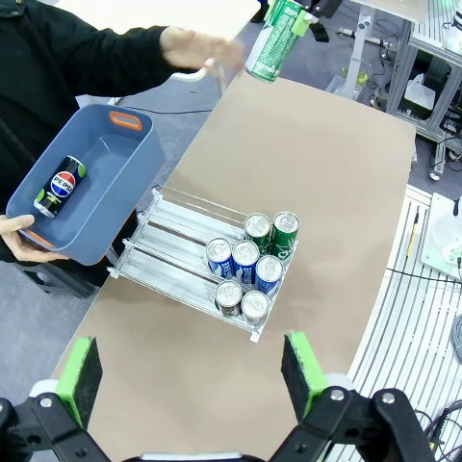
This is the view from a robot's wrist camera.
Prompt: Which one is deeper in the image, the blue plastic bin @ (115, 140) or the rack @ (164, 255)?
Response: rack

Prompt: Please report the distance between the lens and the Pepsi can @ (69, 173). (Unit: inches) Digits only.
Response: 25.0

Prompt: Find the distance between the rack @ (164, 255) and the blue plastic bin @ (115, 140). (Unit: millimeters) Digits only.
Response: 293

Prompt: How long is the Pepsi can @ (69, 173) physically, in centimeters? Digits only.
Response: 12.5

